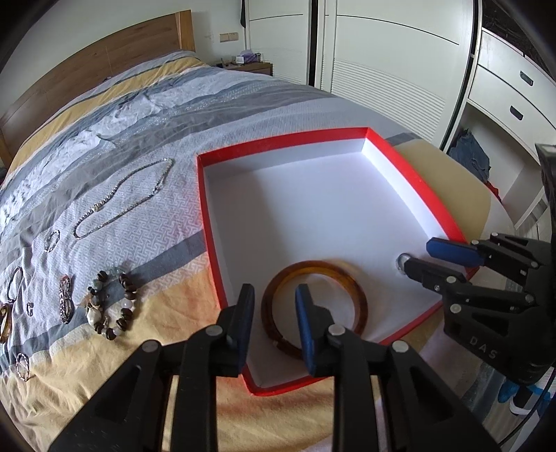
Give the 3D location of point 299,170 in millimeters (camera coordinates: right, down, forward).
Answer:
(27, -71, 231)

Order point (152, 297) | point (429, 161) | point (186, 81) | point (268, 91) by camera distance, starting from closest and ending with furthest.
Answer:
point (152, 297) → point (429, 161) → point (268, 91) → point (186, 81)

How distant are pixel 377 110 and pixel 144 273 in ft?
3.957

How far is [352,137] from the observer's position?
23.0 cm

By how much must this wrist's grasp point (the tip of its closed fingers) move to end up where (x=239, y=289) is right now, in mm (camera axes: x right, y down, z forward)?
(-26, 7, 26)

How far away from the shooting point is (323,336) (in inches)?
2.98

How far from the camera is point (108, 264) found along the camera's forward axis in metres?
0.164

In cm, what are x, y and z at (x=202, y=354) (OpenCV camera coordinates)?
(-2.5, 4.2, 6.3)

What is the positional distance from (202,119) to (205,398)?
39.7 cm

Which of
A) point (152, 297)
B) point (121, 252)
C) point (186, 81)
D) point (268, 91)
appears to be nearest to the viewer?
point (152, 297)

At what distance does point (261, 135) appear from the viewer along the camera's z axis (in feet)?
0.912

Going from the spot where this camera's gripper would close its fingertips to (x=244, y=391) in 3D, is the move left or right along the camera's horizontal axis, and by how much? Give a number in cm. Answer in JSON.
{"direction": "left", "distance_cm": 2.0}

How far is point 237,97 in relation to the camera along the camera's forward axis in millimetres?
414

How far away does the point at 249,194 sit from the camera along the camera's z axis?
211mm

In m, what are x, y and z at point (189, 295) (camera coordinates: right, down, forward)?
(-0.067, 0.048, 0.153)

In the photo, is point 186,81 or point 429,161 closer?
point 429,161

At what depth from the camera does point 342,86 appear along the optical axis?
0.984m

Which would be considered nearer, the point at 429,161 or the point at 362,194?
the point at 362,194

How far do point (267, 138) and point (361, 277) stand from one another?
0.524ft

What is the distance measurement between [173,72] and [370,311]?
136.1 cm

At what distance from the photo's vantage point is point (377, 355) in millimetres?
66

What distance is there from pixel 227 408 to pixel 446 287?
160 mm

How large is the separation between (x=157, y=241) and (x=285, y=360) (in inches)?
5.91

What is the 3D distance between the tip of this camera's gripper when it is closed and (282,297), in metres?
0.024

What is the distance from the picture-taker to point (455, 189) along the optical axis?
0.224 m

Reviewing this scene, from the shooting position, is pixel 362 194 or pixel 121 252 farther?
pixel 362 194

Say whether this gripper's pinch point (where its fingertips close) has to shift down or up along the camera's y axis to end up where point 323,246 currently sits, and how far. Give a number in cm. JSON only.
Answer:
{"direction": "up", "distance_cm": 2.4}
